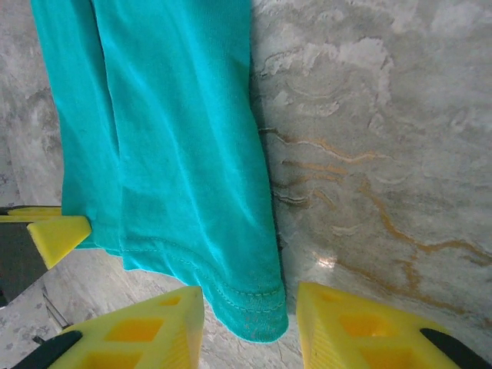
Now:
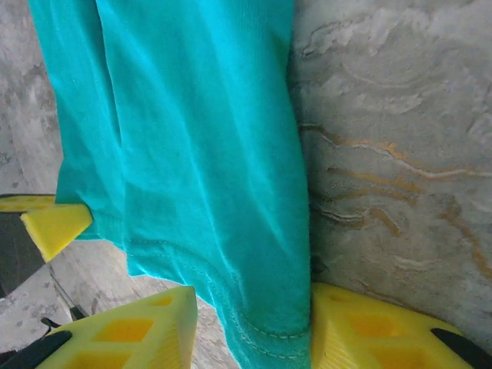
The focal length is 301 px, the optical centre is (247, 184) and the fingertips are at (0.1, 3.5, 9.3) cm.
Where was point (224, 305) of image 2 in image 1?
[210, 283]
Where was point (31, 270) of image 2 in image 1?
[33, 278]
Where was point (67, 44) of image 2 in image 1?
[71, 70]
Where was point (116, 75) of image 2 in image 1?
[115, 95]
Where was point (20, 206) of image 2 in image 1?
[25, 218]
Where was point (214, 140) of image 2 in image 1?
[197, 144]
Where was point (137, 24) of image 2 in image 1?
[134, 53]
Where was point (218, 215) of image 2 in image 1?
[202, 205]
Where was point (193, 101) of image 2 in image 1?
[179, 114]
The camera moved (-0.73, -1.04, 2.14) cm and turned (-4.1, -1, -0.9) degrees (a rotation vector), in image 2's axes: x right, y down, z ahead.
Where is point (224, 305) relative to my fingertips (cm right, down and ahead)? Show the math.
Match in image 1: (210, 283)
Lens distortion: small
Corrected for the turn = (210, 283) rotated by (4.1, 1, 0.9) degrees = (215, 259)
Parallax in y = 259 - 305 = -46 px
Pixels from centre = 259 - 184 = 75 px
Depth = (focal length * move down - pixels from centre * move ahead) / parallax = (301 * (-1.04) - 75 * 2.14) / (-46) = (-313.04 - 160.5) / (-46) = -473.54 / (-46) = 10.3 cm
Right of the camera = (x - centre x) * depth / focal length = (224 - 247) * 10.3 / 301 = -0.8 cm
Down from the camera = (y - centre y) * depth / focal length = (305 - 184) * 10.3 / 301 = 4.1 cm
Offset = (right, down, depth) - fingertips = (-0.8, 4.1, 10.3) - (0.1, 3.5, 9.3) = (-0.9, 0.6, 1.0) cm
Is that point where the fingertips would close? maybe
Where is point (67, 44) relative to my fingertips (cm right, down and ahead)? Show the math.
Match in image 1: (71, 70)
Lens distortion: small
Corrected for the turn = (71, 70) rotated by (4.1, 1, 0.9) degrees = (75, 43)
Parallax in x = 75 - 67 = 8 px, too small to triangulate
Estimated depth ~ 17.7 cm
Right of the camera = (x - centre x) * depth / focal length = (67 - 247) * 17.7 / 301 = -10.6 cm
Down from the camera = (y - centre y) * depth / focal length = (44 - 184) * 17.7 / 301 = -8.2 cm
Offset = (right, down, depth) - fingertips = (-10.6, -8.2, 17.7) - (0.1, 3.5, 9.3) = (-10.7, -11.7, 8.4) cm
Is that point where the fingertips would close? no
